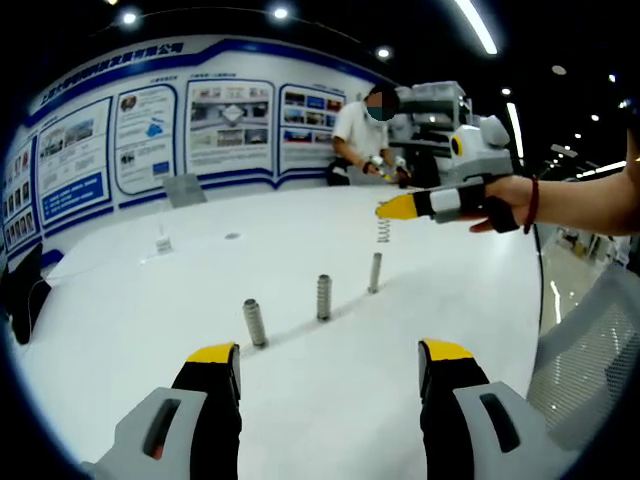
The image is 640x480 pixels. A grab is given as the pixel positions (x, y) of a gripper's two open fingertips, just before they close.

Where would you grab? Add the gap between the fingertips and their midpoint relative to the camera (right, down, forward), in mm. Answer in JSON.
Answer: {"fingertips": [[237, 330], [274, 323]], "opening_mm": 38, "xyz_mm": [-66, 80, 186]}

